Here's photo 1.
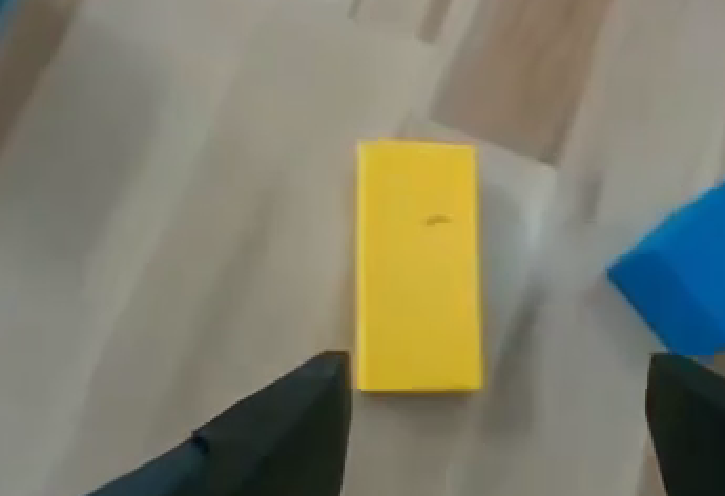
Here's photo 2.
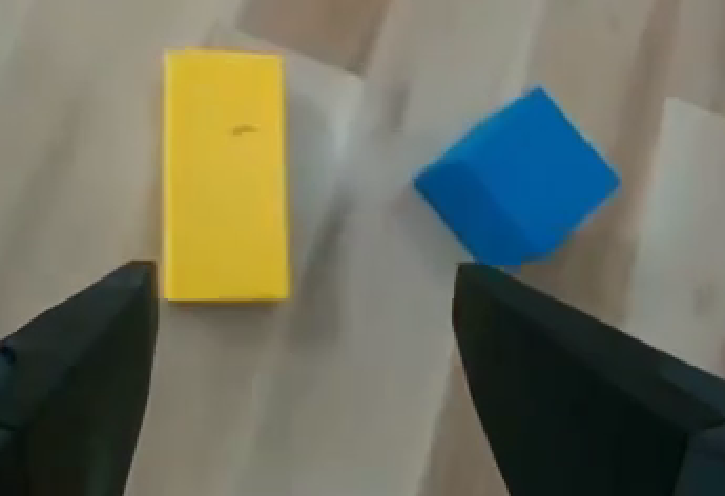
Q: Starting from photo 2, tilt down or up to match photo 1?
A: Up.
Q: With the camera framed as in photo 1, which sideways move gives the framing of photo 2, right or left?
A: Right.
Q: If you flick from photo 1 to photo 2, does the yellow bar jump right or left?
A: Left.
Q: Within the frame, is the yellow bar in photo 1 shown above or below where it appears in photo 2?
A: Below.
